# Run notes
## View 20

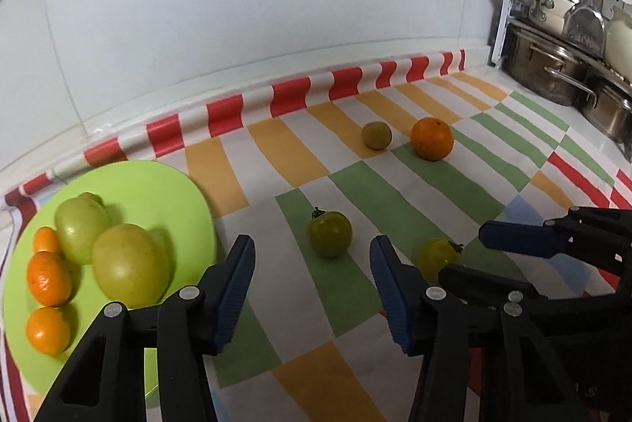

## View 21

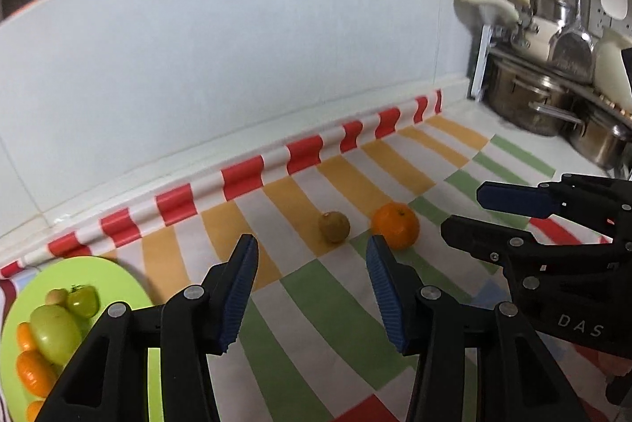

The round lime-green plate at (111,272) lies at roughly 17.8 centimetres from the camera.
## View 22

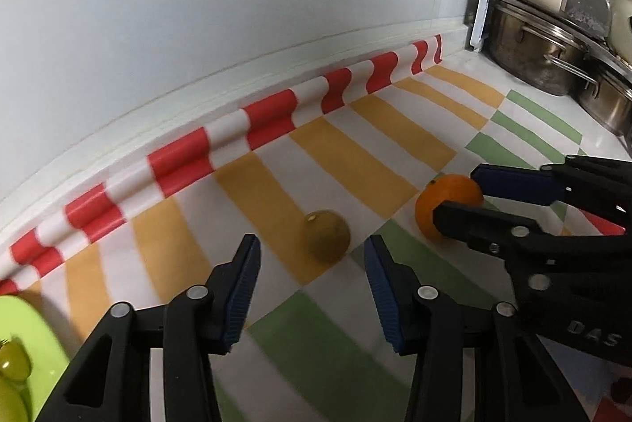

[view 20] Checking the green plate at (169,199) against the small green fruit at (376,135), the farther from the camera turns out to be the small green fruit.
